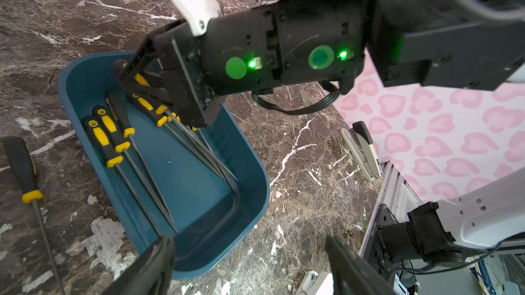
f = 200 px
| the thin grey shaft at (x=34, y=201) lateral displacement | 0.201 m left |
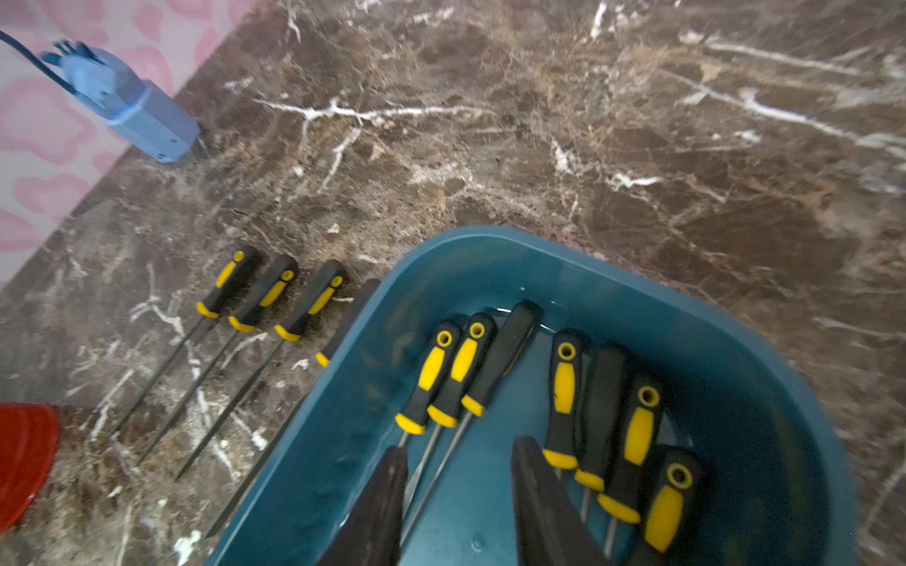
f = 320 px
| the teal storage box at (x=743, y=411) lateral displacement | 0.100 m right |
